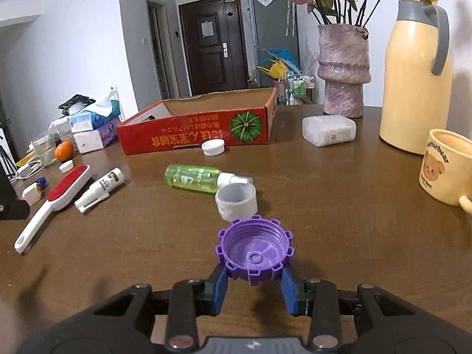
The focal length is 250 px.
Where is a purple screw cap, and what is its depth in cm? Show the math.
Location: (254, 248)
Endpoints: (218, 258), (291, 242)
Span in the image = √((291 − 218)² + (258 − 242)²) = 75 px
Real span ≈ 4.7 cm
Distance from the camera = focal length × real span / span in the image = 250 × 4.7 / 75 = 15.7 cm
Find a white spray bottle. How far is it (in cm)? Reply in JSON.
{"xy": [98, 191], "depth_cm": 34.2}
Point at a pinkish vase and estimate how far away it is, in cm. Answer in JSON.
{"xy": [344, 67], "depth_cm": 47.7}
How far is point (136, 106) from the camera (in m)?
2.57
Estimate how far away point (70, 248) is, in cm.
26.4
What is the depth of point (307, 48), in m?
2.09
